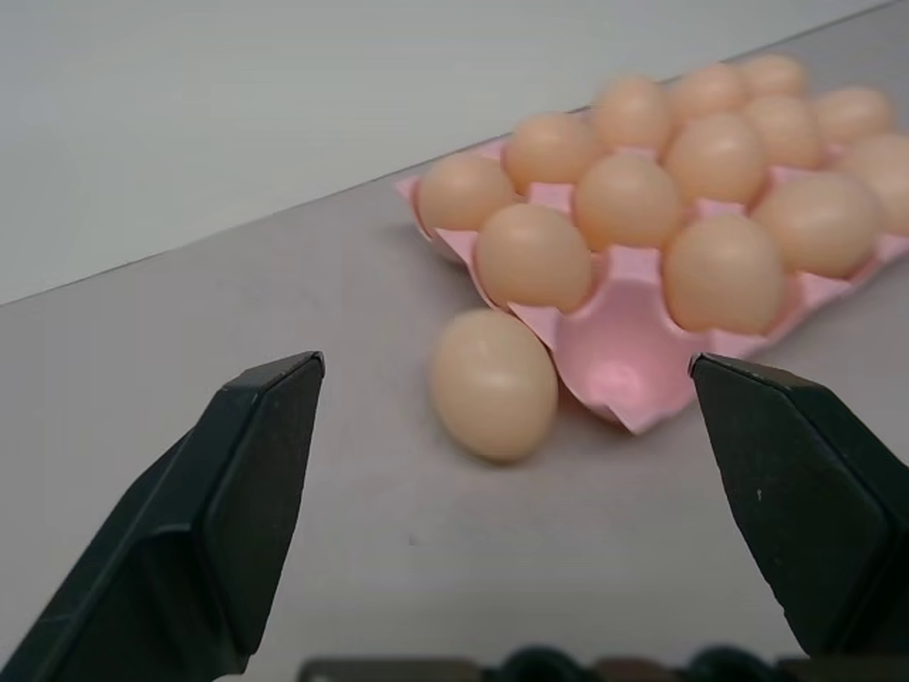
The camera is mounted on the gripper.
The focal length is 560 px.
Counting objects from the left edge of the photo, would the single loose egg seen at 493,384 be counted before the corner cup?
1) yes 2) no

1)

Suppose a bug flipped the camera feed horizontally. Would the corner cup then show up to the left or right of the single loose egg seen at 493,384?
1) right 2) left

2)

